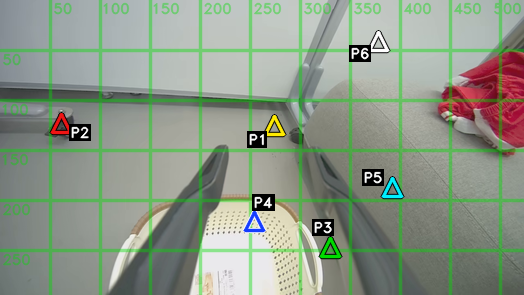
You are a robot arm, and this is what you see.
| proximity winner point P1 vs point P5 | Point P5 |
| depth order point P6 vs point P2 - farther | Point P6 |
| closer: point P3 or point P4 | Point P4 |
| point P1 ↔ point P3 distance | 473 mm |
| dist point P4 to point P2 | 576 mm |
